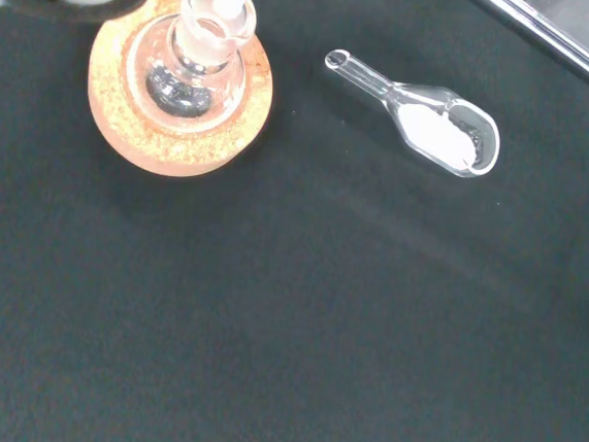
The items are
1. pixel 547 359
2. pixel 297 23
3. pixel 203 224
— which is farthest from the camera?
pixel 547 359

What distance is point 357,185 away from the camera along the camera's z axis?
327 millimetres

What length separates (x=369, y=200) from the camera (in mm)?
329

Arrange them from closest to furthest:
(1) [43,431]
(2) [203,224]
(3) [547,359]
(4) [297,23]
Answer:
(1) [43,431] → (2) [203,224] → (4) [297,23] → (3) [547,359]

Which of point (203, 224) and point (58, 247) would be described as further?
point (203, 224)

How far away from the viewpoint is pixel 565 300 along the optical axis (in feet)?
1.192

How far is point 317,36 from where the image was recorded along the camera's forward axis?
328mm

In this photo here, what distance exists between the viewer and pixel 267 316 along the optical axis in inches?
11.95

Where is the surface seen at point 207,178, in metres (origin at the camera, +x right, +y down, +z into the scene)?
(-0.041, -0.020, 0.301)

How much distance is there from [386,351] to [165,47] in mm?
182

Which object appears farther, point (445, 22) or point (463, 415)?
point (445, 22)

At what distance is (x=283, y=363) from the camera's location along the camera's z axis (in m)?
0.304

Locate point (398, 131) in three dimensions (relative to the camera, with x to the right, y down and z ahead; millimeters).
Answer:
(56, -48, 338)

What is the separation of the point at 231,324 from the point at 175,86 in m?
0.112

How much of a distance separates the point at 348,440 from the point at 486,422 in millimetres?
80

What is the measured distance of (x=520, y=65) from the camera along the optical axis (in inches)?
14.60

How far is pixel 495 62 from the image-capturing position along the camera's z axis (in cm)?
36.5

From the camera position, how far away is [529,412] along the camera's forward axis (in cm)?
34.7

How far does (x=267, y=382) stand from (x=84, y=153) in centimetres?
13.5

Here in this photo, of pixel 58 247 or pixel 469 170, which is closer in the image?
pixel 58 247

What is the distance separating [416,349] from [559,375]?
0.092m

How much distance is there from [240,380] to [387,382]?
0.251ft

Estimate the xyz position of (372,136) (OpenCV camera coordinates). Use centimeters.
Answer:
(4.2, -4.5, 33.3)
